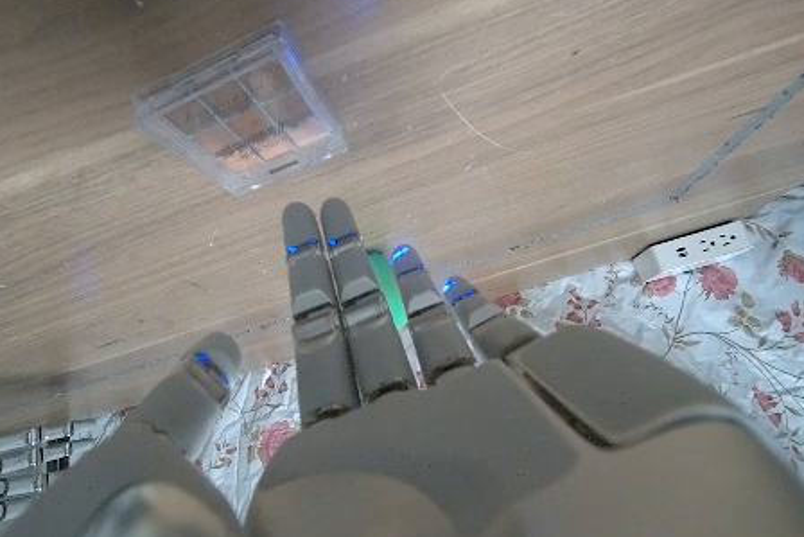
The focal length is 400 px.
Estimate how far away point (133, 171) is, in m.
0.207
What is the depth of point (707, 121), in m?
0.309
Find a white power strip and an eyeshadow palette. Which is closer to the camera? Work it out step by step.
White power strip: pixel (697, 245), depth ≈ 63.4 cm
Eyeshadow palette: pixel (241, 110), depth ≈ 17.7 cm
Comparison: 17.7 < 63.4
Answer: eyeshadow palette
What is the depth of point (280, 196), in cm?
26.2
